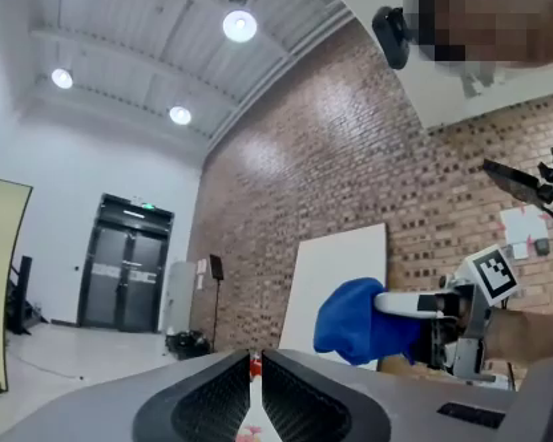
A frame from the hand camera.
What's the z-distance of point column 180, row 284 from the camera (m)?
3.91 metres
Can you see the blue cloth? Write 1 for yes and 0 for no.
1
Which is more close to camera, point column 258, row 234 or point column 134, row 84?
point column 258, row 234
